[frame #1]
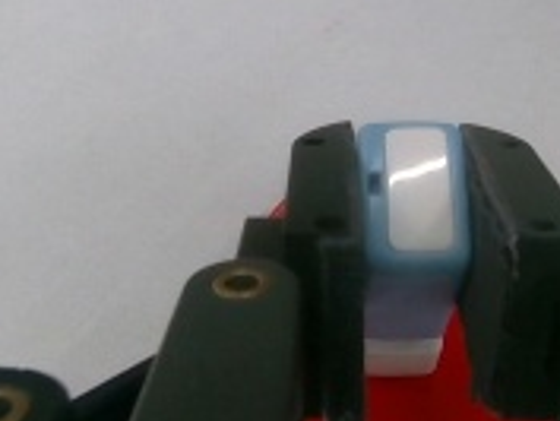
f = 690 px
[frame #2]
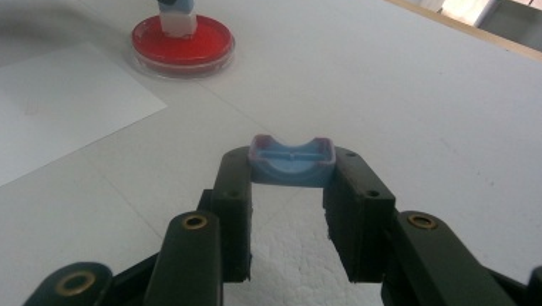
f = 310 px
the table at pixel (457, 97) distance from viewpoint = 10.2 inches
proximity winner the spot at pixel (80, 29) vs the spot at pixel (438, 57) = the spot at pixel (80, 29)
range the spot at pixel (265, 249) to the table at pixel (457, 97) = 8.5 inches
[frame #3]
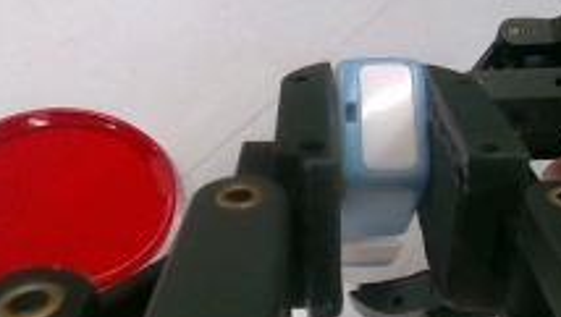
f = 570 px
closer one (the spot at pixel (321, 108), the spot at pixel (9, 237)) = the spot at pixel (321, 108)
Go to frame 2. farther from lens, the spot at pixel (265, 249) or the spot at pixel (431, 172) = the spot at pixel (431, 172)
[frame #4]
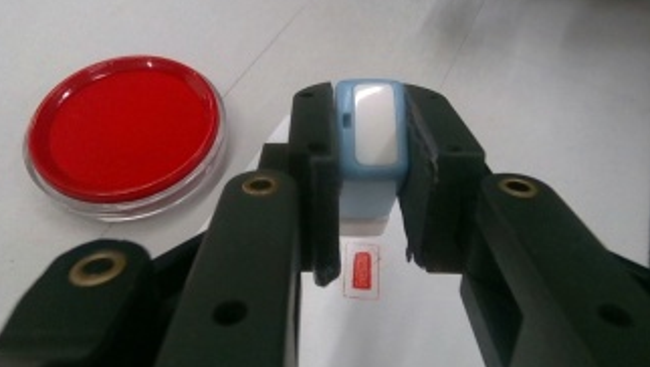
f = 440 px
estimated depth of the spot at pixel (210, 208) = 7.1 inches
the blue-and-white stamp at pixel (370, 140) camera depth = 3.9 inches
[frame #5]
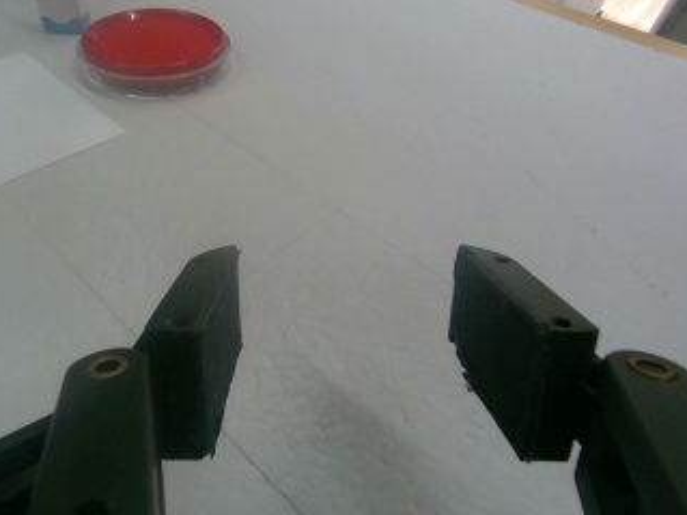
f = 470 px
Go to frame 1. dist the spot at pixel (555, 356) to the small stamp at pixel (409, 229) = 1.0 inches
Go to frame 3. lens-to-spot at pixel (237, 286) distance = 2.5 inches
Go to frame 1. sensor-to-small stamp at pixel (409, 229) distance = 3.8 inches
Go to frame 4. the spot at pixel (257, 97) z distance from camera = 8.4 inches
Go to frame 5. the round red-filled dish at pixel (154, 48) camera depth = 9.4 inches
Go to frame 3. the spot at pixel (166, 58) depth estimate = 10.6 inches
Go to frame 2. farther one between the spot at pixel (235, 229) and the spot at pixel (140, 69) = the spot at pixel (140, 69)
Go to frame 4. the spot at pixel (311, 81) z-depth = 8.7 inches
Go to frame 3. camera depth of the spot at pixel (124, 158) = 8.4 inches
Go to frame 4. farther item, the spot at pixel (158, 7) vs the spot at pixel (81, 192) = the spot at pixel (158, 7)
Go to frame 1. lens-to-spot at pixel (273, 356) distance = 2.6 inches
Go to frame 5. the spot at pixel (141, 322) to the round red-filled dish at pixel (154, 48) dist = 6.5 inches
